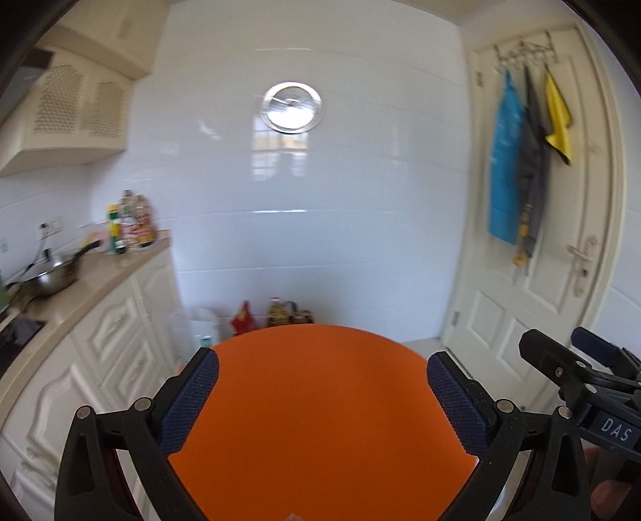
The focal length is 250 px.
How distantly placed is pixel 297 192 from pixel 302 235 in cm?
23.6

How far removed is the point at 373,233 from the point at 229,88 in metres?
1.176

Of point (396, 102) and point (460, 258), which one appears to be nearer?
point (396, 102)

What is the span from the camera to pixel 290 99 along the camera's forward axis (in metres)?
1.089

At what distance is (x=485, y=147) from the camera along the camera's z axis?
1.161 meters

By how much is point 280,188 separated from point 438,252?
103.8 centimetres

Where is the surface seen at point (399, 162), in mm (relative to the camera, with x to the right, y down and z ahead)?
(468, -585, 1241)

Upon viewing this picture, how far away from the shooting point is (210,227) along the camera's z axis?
52.21 inches

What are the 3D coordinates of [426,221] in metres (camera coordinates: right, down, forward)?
(0.664, -0.274, 1.373)

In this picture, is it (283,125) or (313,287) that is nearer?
(283,125)

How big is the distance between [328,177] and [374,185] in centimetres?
25.6

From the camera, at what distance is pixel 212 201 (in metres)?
1.273

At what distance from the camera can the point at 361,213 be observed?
134.6 cm

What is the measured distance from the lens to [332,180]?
50.07 inches

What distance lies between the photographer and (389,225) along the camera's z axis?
54.17 inches

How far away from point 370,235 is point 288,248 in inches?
18.73

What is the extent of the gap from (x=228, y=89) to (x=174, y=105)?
345 millimetres

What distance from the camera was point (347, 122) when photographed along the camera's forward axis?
1154 millimetres

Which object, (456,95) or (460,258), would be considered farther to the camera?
(460,258)

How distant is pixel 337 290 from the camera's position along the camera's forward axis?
1511mm

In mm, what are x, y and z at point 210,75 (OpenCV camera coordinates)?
(-591, -1076, 990)
